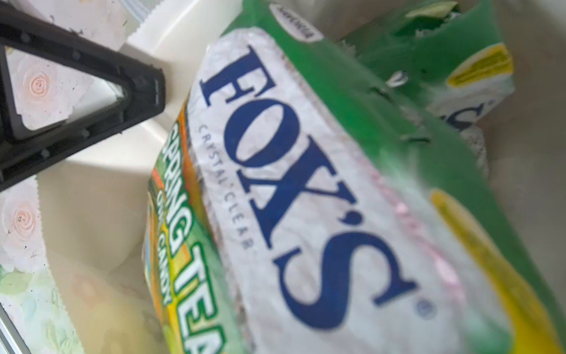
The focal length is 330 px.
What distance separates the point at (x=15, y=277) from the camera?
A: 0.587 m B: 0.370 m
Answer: B
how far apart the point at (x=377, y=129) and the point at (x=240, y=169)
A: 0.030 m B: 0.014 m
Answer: A
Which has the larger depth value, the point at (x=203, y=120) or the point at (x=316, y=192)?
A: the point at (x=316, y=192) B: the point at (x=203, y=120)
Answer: B
